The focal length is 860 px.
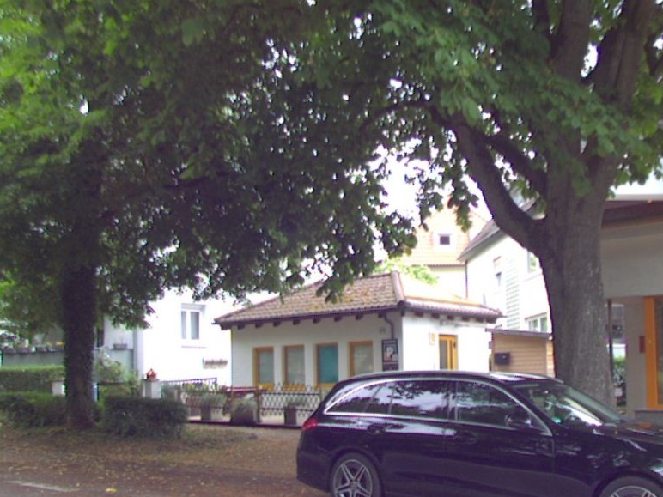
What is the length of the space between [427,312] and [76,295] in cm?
851

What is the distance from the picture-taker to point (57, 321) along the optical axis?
18.2 metres

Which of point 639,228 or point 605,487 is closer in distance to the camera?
point 605,487

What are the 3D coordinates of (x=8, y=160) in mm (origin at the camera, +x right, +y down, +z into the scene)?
(-4506, -1175, 12307)

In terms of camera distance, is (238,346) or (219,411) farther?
(238,346)

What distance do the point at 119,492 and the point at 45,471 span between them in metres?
2.64

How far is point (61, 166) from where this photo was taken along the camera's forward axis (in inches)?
507

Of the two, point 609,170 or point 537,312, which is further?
point 537,312

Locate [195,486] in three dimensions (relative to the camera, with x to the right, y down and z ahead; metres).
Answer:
(-1.74, 2.96, 10.77)

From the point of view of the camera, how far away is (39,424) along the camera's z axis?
17719 mm

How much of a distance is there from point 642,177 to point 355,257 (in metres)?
6.98

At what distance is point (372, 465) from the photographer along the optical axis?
8093 millimetres

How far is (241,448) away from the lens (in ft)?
50.0

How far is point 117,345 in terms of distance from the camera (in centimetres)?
2800

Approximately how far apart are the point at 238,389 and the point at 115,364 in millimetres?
4515

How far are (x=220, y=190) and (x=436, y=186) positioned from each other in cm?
404

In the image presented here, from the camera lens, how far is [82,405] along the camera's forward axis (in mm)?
16669

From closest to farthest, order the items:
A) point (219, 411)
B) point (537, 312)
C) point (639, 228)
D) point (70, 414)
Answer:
point (639, 228) → point (70, 414) → point (219, 411) → point (537, 312)

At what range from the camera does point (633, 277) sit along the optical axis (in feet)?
48.9

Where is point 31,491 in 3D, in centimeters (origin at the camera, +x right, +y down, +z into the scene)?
(-363, 287, 1024)

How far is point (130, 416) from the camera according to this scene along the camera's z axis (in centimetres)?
1555

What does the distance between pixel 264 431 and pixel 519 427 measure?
11595 millimetres

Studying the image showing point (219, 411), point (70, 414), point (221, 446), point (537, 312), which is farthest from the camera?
point (537, 312)
